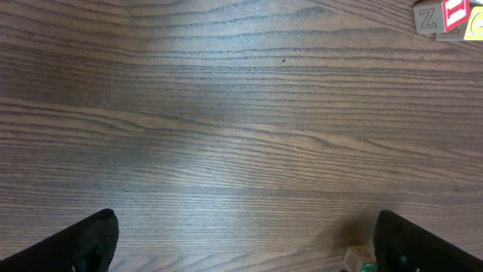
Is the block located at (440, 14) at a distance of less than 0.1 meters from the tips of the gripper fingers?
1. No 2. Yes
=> 1
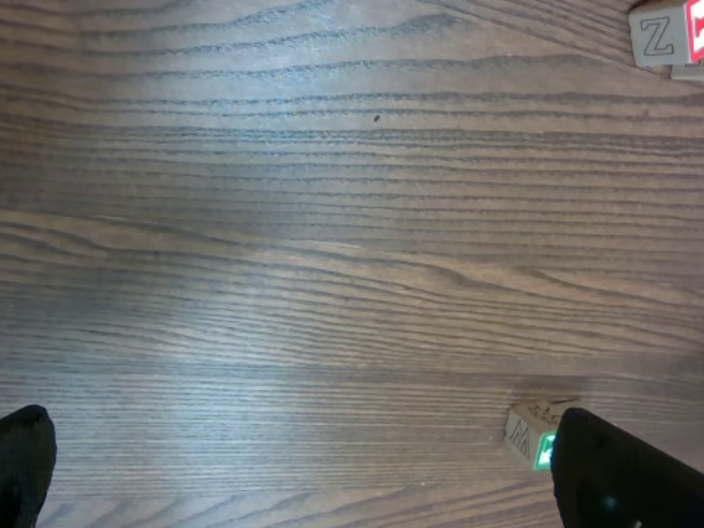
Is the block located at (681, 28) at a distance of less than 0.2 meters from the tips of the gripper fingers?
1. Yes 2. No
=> 2
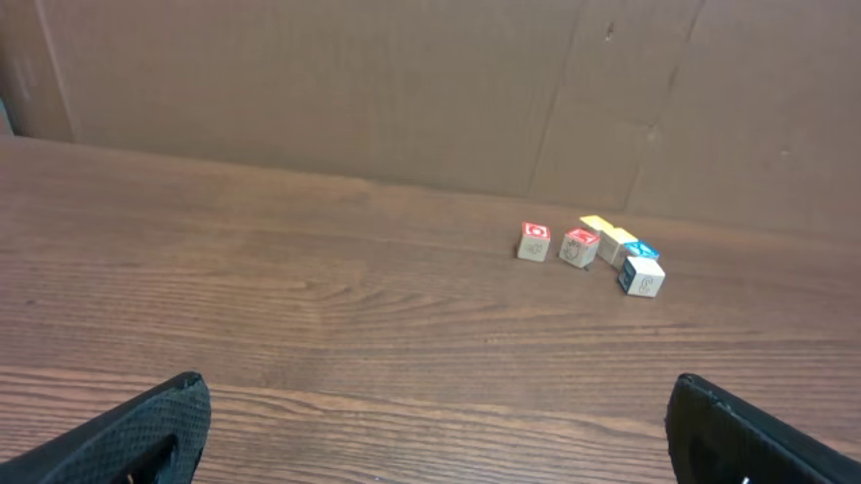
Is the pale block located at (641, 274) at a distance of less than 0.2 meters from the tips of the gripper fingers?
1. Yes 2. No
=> 2
